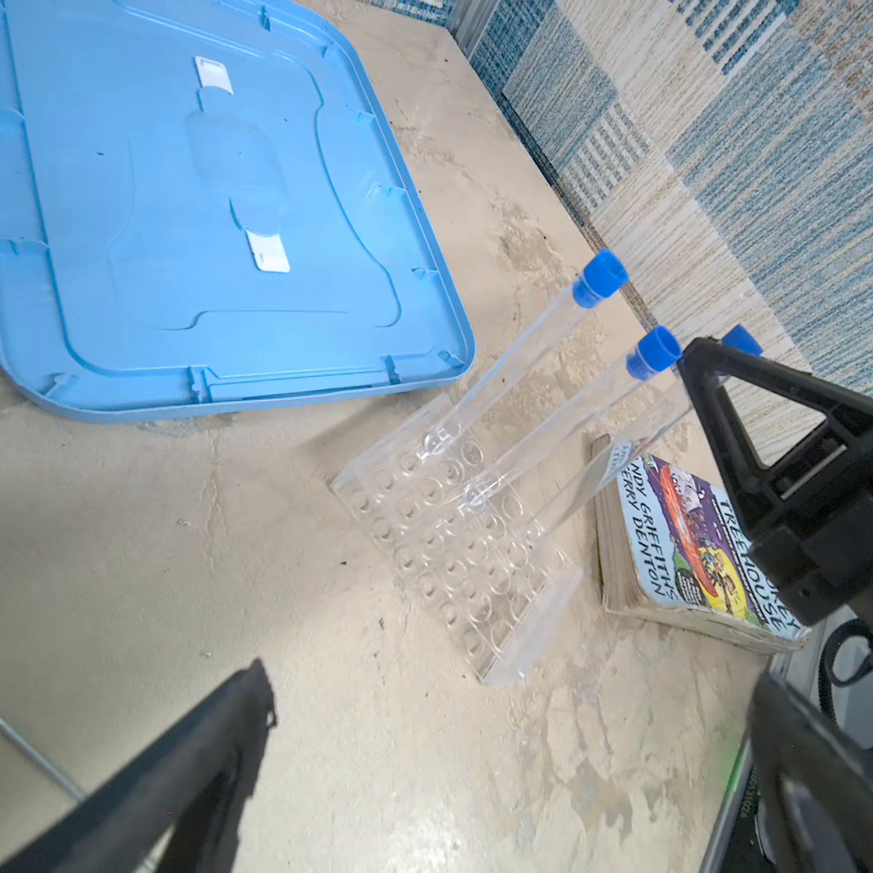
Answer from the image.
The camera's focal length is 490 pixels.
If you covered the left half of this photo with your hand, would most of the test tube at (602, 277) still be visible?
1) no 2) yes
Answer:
2
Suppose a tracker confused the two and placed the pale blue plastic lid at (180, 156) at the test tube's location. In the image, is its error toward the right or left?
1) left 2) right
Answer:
2
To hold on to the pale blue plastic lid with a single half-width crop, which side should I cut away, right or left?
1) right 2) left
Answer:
1
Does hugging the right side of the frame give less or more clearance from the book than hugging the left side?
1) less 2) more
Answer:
1
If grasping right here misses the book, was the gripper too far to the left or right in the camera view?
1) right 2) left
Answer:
2
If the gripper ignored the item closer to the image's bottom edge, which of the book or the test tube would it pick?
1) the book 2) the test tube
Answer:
2
